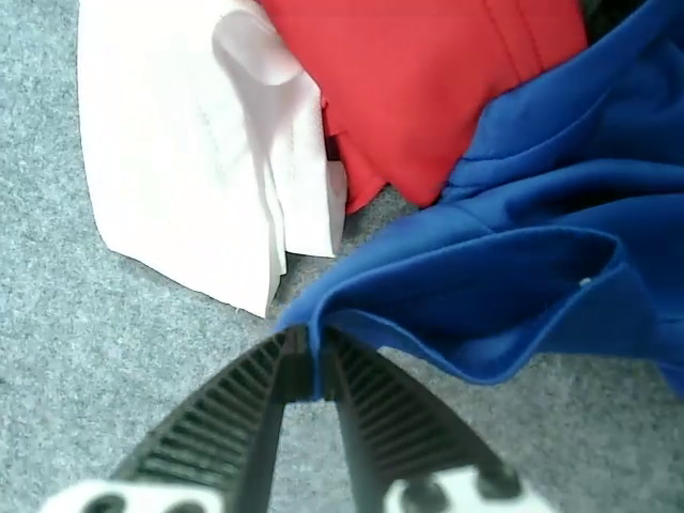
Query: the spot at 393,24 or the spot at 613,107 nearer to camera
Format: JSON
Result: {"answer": "spot at 393,24"}
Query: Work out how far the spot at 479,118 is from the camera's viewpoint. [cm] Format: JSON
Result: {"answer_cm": 13.0}
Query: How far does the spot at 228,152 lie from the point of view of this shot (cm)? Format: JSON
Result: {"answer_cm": 14.4}
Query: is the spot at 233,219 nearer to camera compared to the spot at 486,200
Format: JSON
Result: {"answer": false}
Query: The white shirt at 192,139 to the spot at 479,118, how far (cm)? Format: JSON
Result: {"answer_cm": 8.2}
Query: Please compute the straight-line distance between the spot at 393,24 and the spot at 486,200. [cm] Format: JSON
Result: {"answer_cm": 5.1}
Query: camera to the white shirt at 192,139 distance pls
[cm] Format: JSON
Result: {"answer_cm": 14.3}
